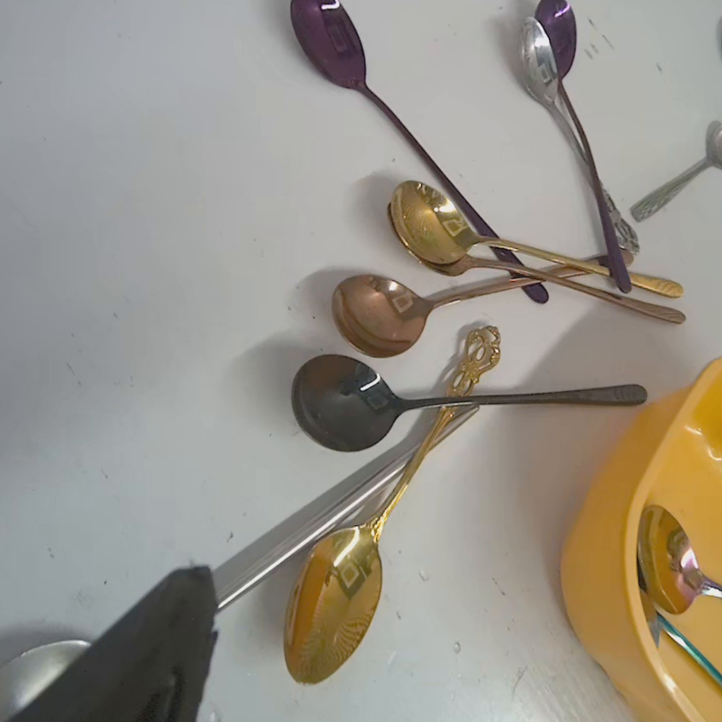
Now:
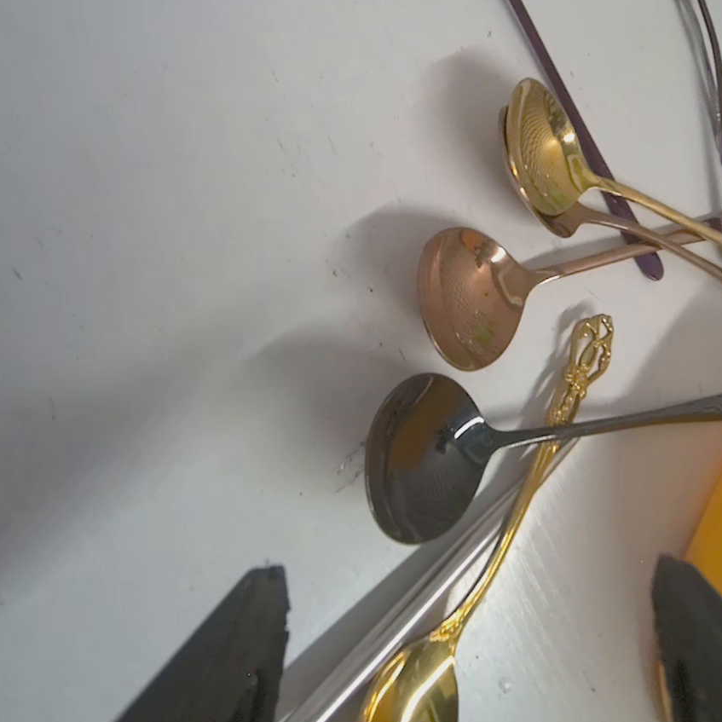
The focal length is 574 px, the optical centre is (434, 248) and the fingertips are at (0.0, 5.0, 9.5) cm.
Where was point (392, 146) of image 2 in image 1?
[328, 234]
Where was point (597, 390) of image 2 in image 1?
[493, 378]
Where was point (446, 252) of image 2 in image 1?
[354, 288]
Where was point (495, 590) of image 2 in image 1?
[406, 503]
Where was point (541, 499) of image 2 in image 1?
[448, 449]
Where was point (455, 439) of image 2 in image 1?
[359, 392]
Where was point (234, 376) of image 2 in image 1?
[221, 367]
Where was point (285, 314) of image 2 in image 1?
[256, 333]
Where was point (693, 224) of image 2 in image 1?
[575, 262]
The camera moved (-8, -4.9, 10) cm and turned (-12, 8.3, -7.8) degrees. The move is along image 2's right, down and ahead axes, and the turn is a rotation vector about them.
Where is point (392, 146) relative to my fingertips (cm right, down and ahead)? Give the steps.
Match in image 1: (328, 234)
Lens distortion: small
Without the rotation = (328, 234) rotated by (12, -8.3, 7.8) degrees = (246, 87)
Parallax in x = 246 - 392 = -146 px
Pixels from centre = 246 - 434 = -188 px
Depth = (focal length · move right - pixels from centre · move ahead) / parallax = (574 · (-8) - (-188) · 10) / (-146) = (-4592 - (-1880)) / (-146) = -2712 / (-146) = 18.6 cm
Right of the camera ≈ -1.3 cm
Down from the camera ≈ -3.1 cm
From the fingertips = (right, down, depth) - fingertips = (-1.3, -3.1, 18.6) - (0.0, 5.0, 9.5) = (-1.3, -8.1, 9.1) cm
Between the fingers? no
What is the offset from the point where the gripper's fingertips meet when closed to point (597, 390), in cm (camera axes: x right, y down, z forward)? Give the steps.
Match in image 1: (493, 378)
Lens distortion: small
Without the rotation = (493, 378) rotated by (12, -8.3, 7.8) degrees = (400, 257)
Parallax in x = 400 - 597 = -197 px
Pixels from centre = 400 - 434 = -34 px
Depth = (focal length · move right - pixels from centre · move ahead) / parallax = (574 · (-8) - (-34) · 10) / (-197) = (-4592 - (-340)) / (-197) = -4252 / (-197) = 21.6 cm
Right of the camera ≈ 6.1 cm
Down from the camera ≈ 5.0 cm
From the fingertips = (right, down, depth) - fingertips = (6.1, 5.0, 21.6) - (0.0, 5.0, 9.5) = (6.1, 0.0, 12.1) cm
Between the fingers? no
